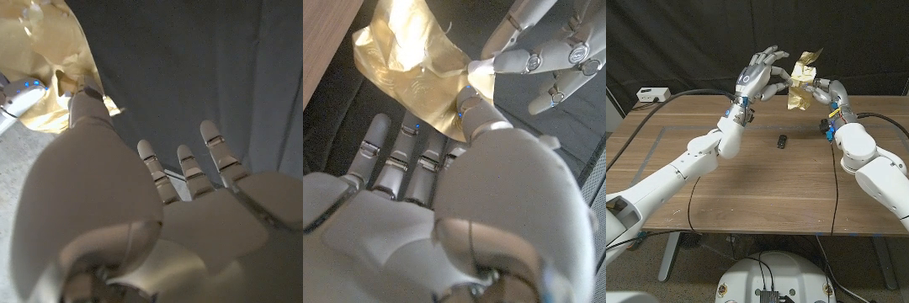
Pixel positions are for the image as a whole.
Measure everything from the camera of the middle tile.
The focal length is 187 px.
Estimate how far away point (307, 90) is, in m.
0.46
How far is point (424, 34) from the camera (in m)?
0.13
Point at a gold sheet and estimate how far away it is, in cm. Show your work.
Pixel: (410, 68)
Endpoints: (398, 101), (446, 36)
Span in the image = √((446 - 398)² + (101 - 36)²) = 81 px
Physical span ≈ 5.6 cm
Distance = focal length · physical span / span in the image = 187 · 5.6 / 81 = 12.9 cm
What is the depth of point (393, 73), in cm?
12.5
